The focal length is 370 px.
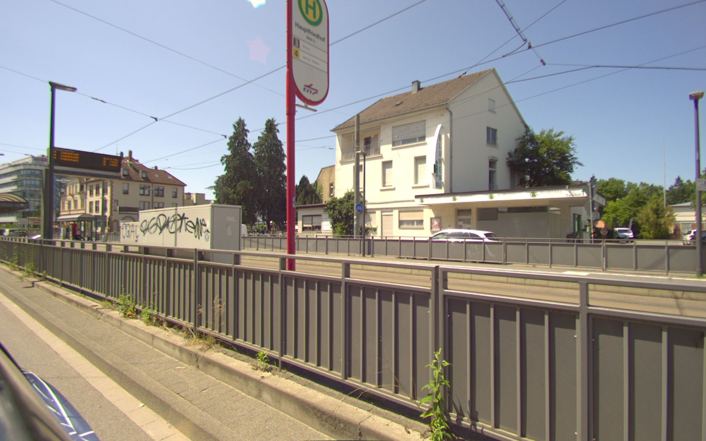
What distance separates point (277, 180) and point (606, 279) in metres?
44.9

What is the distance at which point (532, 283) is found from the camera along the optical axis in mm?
9551

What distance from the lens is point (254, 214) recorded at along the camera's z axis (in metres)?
51.2

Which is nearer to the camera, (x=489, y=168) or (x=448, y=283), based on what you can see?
(x=448, y=283)

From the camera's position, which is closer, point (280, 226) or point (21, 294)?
point (21, 294)

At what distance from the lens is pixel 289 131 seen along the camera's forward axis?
3.32 m

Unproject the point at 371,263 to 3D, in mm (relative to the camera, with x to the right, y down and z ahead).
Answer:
(828, 1518, 12926)

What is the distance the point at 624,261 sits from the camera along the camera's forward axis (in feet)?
34.5

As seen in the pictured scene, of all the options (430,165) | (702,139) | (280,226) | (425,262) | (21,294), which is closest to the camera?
(21,294)

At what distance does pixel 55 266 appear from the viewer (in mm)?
7868

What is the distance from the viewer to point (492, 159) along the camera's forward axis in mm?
28648

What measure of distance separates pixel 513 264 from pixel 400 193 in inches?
643

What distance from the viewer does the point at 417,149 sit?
1080 inches

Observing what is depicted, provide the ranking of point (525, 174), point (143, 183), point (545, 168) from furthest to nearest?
point (143, 183) → point (525, 174) → point (545, 168)

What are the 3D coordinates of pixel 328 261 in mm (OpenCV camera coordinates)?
(-719, 1610, 14222)

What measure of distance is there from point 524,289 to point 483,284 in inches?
43.1

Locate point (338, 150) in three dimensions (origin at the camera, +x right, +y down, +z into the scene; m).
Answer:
(-0.85, -5.94, 32.71)

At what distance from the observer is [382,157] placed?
2952 centimetres

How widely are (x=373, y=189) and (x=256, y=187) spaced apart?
24091mm

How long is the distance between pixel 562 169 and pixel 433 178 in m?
12.4

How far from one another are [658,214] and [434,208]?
51.9 metres

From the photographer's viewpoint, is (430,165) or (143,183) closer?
(430,165)

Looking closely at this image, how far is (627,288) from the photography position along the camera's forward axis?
8282 mm
